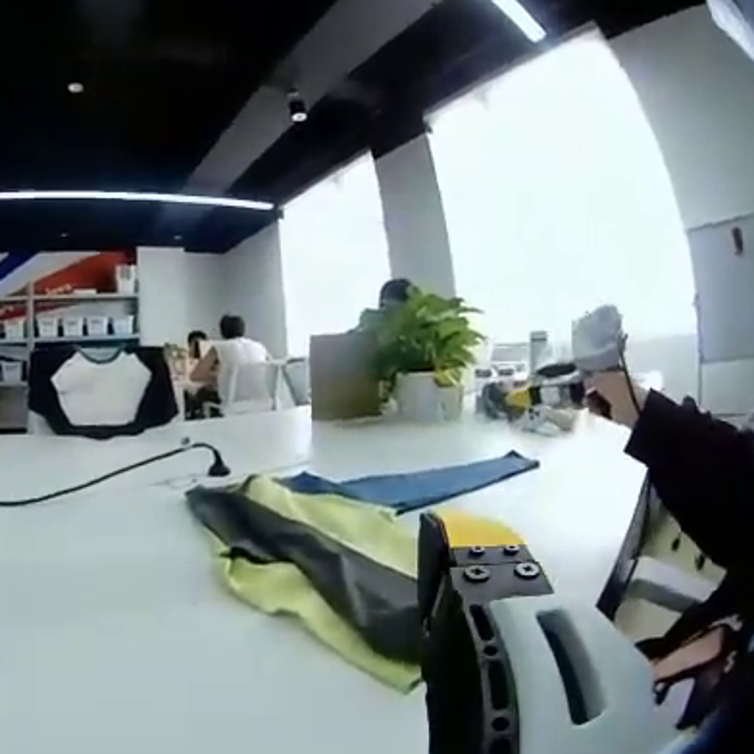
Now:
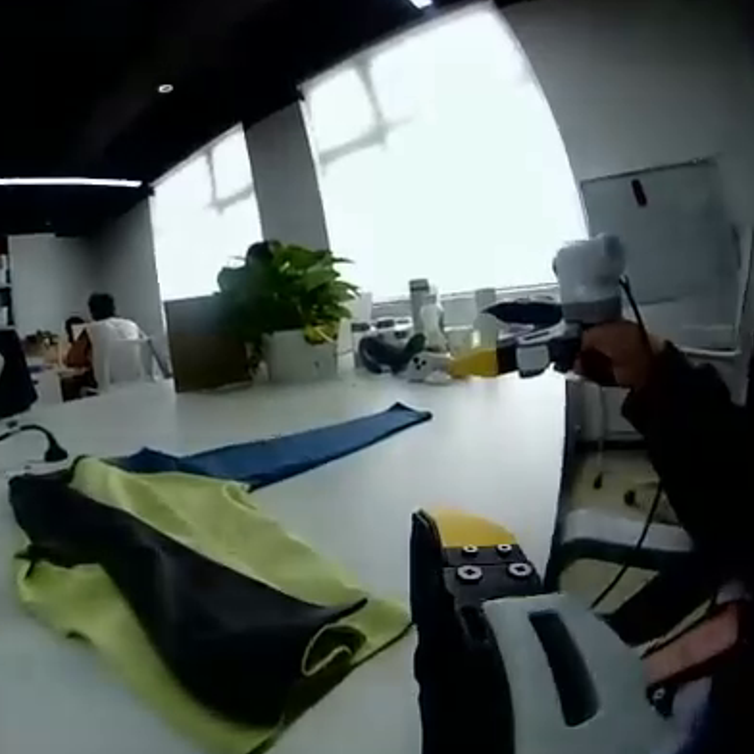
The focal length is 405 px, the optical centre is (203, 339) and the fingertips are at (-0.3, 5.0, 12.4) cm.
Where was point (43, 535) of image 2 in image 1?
[235, 538]
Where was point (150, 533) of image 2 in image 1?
[330, 542]
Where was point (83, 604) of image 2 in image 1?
[284, 591]
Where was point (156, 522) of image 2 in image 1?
[333, 533]
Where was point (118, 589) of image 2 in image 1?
[310, 581]
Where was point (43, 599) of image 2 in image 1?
[248, 587]
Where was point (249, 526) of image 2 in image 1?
[400, 540]
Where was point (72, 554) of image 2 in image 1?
[265, 555]
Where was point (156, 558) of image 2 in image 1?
[340, 560]
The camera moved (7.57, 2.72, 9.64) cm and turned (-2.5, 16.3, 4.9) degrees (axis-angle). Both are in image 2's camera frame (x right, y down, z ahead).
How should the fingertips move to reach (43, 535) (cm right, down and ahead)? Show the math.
Match in image 1: (235, 538)
Lens distortion: too large to triangulate
Depth ~ 29.7 cm
Right of the camera ~ -13.6 cm
Down from the camera ~ 16.7 cm
Offset = (right, down, depth) - fingertips = (-13.6, 16.7, 29.7) - (-0.3, 5.0, 12.4) = (-13.3, 11.7, 17.3) cm
Between the fingers? no
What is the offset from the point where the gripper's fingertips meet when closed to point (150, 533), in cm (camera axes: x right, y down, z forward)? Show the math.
Match in image 1: (330, 542)
Lens distortion: too large to triangulate
Depth ~ 27.4 cm
Right of the camera ~ -3.9 cm
Down from the camera ~ 14.4 cm
Offset = (right, down, depth) - fingertips = (-3.9, 14.4, 27.4) - (-0.3, 5.0, 12.4) = (-3.6, 9.4, 15.0) cm
Between the fingers? no
